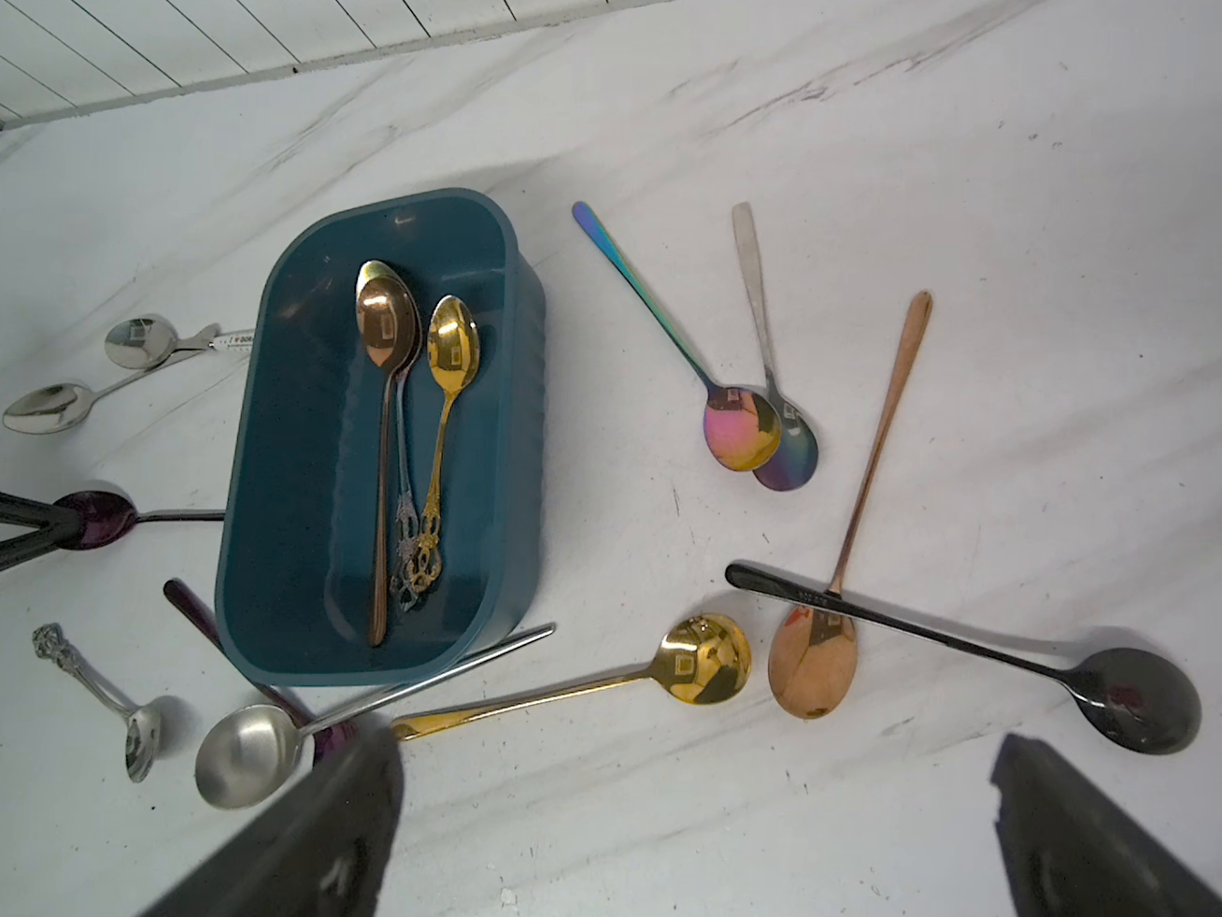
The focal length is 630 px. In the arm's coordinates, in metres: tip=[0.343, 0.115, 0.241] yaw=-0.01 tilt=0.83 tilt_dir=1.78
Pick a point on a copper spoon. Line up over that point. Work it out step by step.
Copper spoon: at (816, 638)
Going straight down, the gripper lands at: (800, 693)
Offset right in the picture ≈ 0.008 m
Offset up in the picture ≈ 0.022 m
Picture right, in the arm's axes = (cos(yaw), sin(yaw)) = (cos(-0.01), sin(-0.01)) = (1.000, -0.010)
Picture up, in the arm's axes = (-sin(yaw), cos(yaw)) = (0.010, 1.000)
Move = offset right × picture right + offset up × picture up = 0.008 × (1.000, -0.010) + 0.022 × (0.010, 1.000) = (0.008, 0.022) m
Goal = tip + move = (0.343, 0.115) + (0.008, 0.022) = (0.351, 0.137) m
Length of the move = √(0.008² + 0.022²) = 0.023 m
Lined up before the move (within 0.02 m)? 0.023 ≥ 0.02, so no
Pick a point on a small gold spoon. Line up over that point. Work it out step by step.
Small gold spoon: at (697, 666)
Going straight down, the gripper lands at: (800, 693)
Offset right in the picture ≈ -0.048 m
Offset up in the picture ≈ 0.011 m
Picture right, in the arm's axes = (cos(yaw), sin(yaw)) = (cos(-0.01), sin(-0.01)) = (1.000, -0.010)
Picture up, in the arm's axes = (-sin(yaw), cos(yaw)) = (0.010, 1.000)
Move = offset right × picture right + offset up × picture up = -0.048 × (1.000, -0.010) + 0.011 × (0.010, 1.000) = (-0.048, 0.011) m
Goal = tip + move = (0.343, 0.115) + (-0.048, 0.011) = (0.295, 0.126) m
Length of the move = √((-0.048)² + 0.011²) = 0.049 m
Lined up before the move (within 0.02 m)? 0.049 ≥ 0.02, so no
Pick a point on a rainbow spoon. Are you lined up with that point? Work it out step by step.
Rainbow spoon: at (741, 424)
Going straight down, the gripper lands at: (800, 693)
Offset right in the picture ≈ -0.024 m
Offset up in the picture ≈ 0.118 m
Picture right, in the arm's axes = (cos(yaw), sin(yaw)) = (cos(-0.01), sin(-0.01)) = (1.000, -0.010)
Picture up, in the arm's axes = (-sin(yaw), cos(yaw)) = (0.010, 1.000)
Move = offset right × picture right + offset up × picture up = -0.024 × (1.000, -0.010) + 0.118 × (0.010, 1.000) = (-0.023, 0.118) m
Goal = tip + move = (0.343, 0.115) + (-0.023, 0.118) = (0.320, 0.233) m
Length of the move = √((-0.023)² + 0.118²) = 0.120 m
Lined up (within 0.02 m)? 0.120 ≥ 0.02, so no
